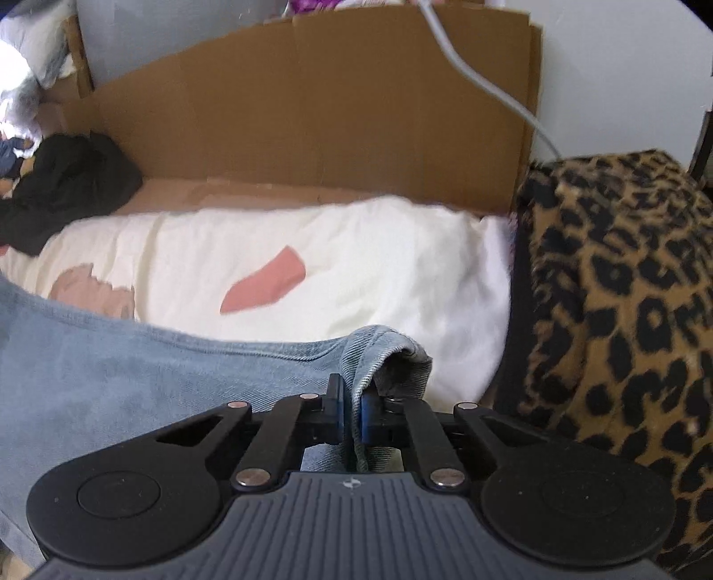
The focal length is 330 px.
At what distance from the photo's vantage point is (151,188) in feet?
1.63

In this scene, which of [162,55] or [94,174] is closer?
[162,55]

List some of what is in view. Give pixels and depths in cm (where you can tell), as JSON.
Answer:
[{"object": "grey cable", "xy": [482, 85]}, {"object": "leopard-print fabric", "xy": [624, 289], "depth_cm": 9.6}, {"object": "jeans", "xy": [156, 379]}]

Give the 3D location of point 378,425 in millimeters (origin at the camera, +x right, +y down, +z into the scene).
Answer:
(7, 37, 90)

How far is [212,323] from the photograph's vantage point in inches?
10.09

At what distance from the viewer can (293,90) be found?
313mm

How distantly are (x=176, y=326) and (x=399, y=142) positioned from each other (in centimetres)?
28.1

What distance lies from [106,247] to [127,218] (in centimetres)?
6.7

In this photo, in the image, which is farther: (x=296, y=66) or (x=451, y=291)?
(x=296, y=66)

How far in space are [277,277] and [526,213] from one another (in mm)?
204

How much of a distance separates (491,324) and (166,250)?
1.101 ft

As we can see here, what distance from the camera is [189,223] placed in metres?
0.36

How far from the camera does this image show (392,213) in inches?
11.69

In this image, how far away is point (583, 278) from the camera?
10.9 centimetres

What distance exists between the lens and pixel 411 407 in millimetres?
93

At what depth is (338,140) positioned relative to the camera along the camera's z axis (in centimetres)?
34.4

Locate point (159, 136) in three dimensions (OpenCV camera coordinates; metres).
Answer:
(-0.329, -0.274, 0.442)

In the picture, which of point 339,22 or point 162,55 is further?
point 162,55
